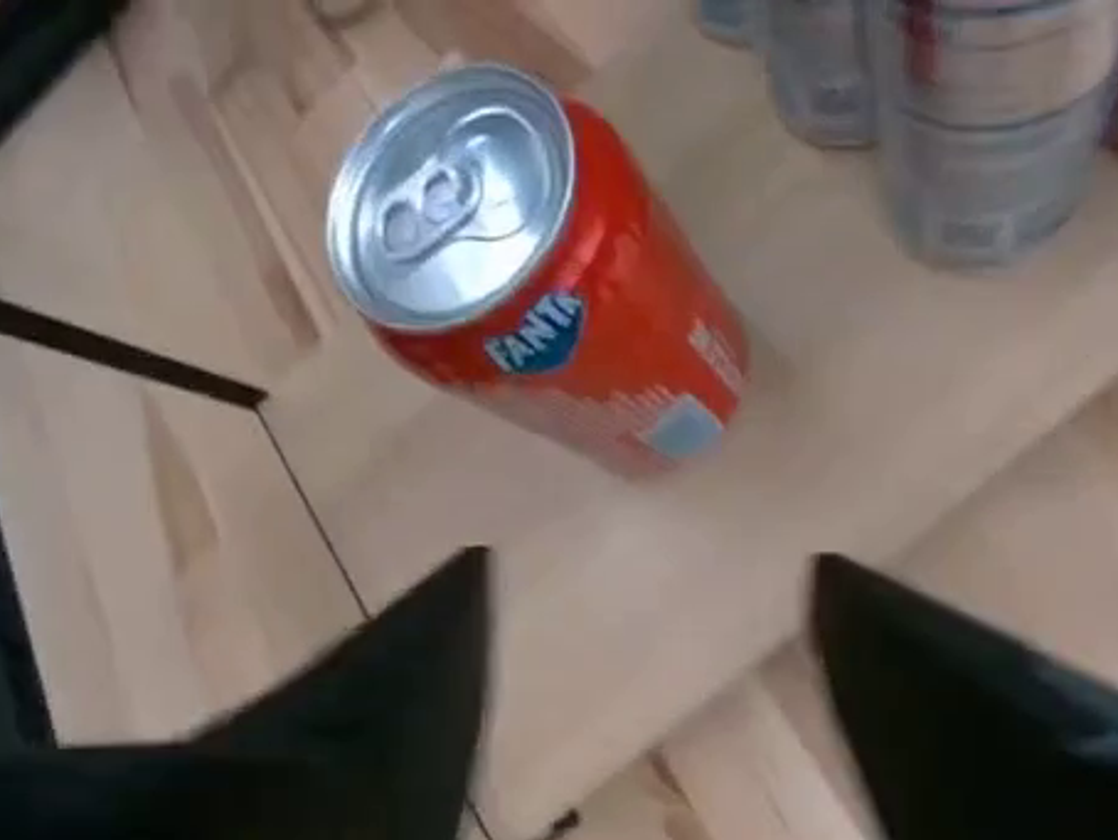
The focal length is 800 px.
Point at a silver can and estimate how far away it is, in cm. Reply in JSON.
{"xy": [996, 70], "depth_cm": 14.4}
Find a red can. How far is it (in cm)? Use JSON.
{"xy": [525, 282], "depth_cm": 13.6}
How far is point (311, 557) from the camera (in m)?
0.353
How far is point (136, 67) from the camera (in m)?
0.478
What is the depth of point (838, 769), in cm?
25.7
